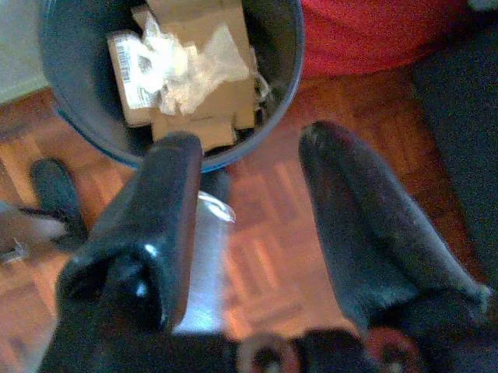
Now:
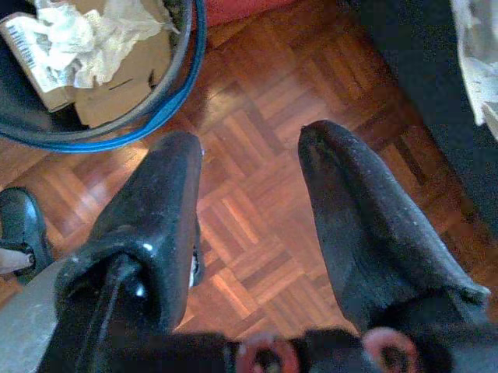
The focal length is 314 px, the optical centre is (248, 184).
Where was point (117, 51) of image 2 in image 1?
[204, 86]
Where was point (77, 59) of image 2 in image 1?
[166, 85]
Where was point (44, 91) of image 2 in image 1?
[130, 108]
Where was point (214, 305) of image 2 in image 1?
hidden
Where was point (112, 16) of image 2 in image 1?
[208, 55]
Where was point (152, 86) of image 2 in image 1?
[232, 128]
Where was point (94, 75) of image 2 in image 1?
[177, 103]
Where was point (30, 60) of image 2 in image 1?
[127, 78]
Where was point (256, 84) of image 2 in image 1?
hidden
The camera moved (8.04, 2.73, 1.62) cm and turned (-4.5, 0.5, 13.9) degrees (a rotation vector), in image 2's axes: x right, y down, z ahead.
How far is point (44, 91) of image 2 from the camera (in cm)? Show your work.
Match in image 1: (130, 108)
Lens distortion: small
Without the rotation = (130, 108) rotated by (4.5, -0.5, -13.9) degrees = (106, 113)
Shift in x = 106 − 44 = 62 px
Pixels from centre = 106 − 248 = -142 px
Depth = (focal length × move right − pixels from centre × move ahead) ÷ shift = (314 × 8.04 − (-142) × 1.62) ÷ 62 = (2524.56 − (-230.04)) ÷ 62 = 2754.6 ÷ 62 = 44.4 cm
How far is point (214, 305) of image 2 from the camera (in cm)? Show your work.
Match in image 1: hidden, so can't triangulate
Depth ≈ 66.2 cm
